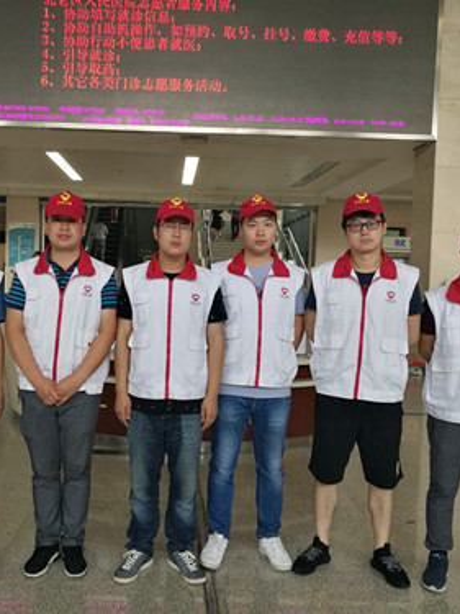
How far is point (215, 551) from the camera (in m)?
3.138
